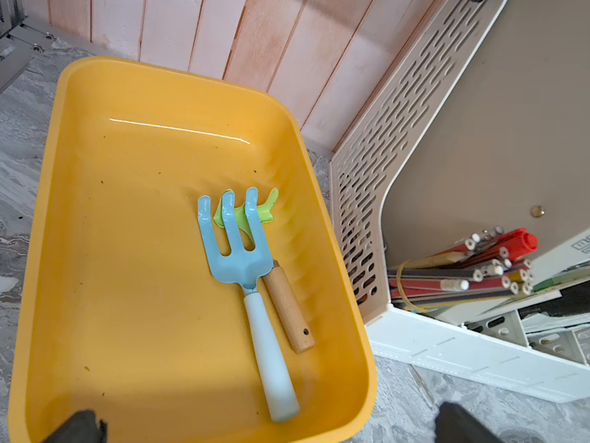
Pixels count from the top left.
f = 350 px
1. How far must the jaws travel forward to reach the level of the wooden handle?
19.6 cm.
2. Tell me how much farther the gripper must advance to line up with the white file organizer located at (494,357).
18.4 cm.
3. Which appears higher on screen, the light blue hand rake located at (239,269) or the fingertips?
The light blue hand rake located at (239,269).
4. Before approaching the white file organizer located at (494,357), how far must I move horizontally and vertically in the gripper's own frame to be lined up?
Right: 22.1 cm and down: 17.3 cm.
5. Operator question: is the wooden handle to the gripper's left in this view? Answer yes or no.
No.
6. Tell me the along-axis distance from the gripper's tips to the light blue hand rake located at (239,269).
22.5 cm.
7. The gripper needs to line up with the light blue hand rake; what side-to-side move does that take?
Left: 2.7 cm.
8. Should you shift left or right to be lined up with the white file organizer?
Right.
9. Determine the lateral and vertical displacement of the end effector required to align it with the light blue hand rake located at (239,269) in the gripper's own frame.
Left: 2.7 cm and down: 10.5 cm.
